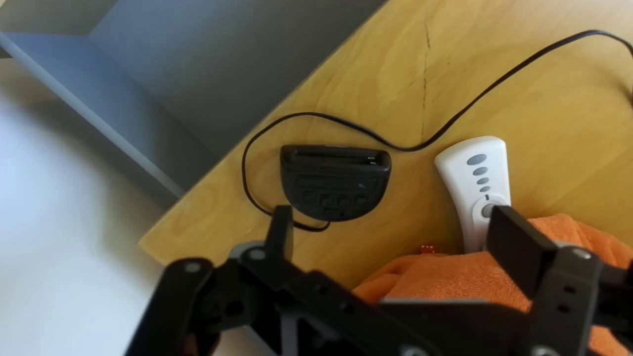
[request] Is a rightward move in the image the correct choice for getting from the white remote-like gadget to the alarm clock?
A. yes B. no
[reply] B.
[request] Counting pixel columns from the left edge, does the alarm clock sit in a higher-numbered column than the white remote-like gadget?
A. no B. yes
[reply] A.
